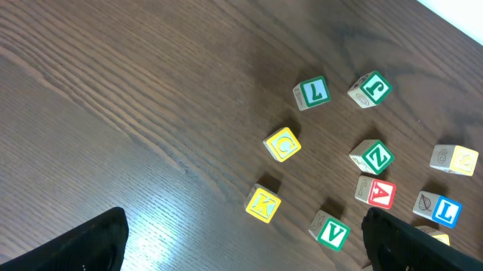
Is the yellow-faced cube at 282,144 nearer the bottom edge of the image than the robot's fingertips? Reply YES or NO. NO
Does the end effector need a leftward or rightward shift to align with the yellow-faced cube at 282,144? right
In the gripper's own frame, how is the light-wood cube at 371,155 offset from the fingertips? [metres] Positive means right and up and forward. [0.148, -0.072, 0.172]
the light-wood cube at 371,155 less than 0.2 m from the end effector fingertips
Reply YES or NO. NO
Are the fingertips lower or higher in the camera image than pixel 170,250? higher
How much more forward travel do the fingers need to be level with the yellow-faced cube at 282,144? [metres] 0.172
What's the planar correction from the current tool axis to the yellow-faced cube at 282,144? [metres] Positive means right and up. [0.044, -0.057]
